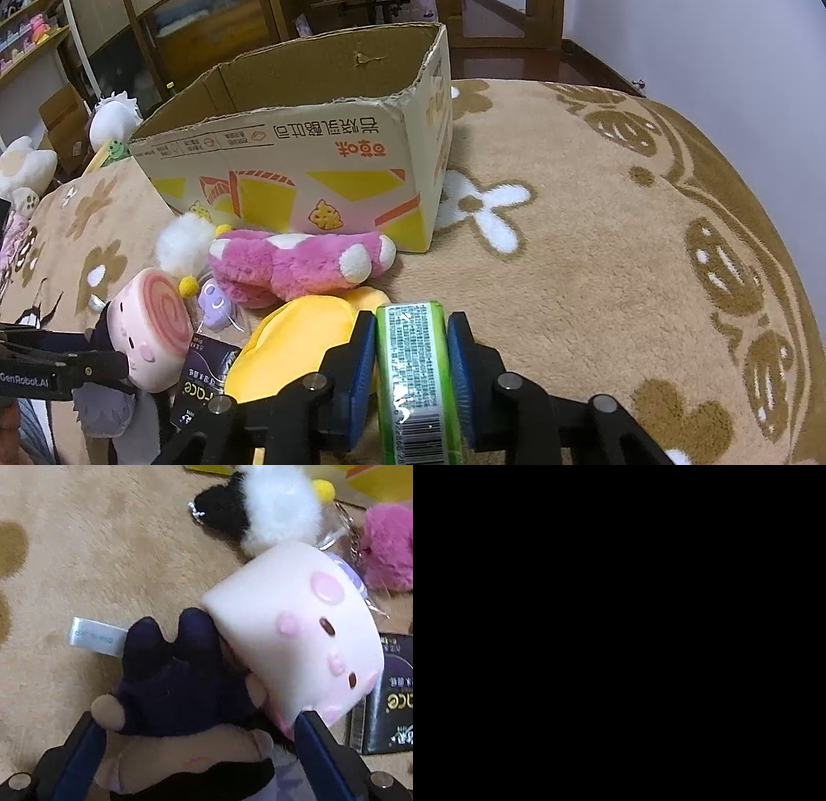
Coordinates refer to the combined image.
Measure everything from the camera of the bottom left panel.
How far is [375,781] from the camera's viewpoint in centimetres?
6.8

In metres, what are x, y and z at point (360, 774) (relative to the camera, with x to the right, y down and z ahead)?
(0.041, 0.038, 0.072)

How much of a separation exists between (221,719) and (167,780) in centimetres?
2.8

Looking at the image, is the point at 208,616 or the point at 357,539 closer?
the point at 208,616

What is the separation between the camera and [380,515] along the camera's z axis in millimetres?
143

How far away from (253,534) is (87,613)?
89 millimetres

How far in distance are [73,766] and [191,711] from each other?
0.04 m

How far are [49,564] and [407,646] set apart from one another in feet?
0.64

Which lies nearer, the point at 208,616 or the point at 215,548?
the point at 208,616

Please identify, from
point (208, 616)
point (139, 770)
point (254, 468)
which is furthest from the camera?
point (254, 468)

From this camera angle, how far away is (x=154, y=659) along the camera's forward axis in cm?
10.9

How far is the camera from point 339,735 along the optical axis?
154 mm

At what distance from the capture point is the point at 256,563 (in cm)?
12.2

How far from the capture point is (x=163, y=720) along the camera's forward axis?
103mm

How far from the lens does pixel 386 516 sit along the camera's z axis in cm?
14.1

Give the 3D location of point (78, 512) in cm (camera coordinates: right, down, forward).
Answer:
(-7.3, -6.9, 16.3)

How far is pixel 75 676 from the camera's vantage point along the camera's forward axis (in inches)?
5.63
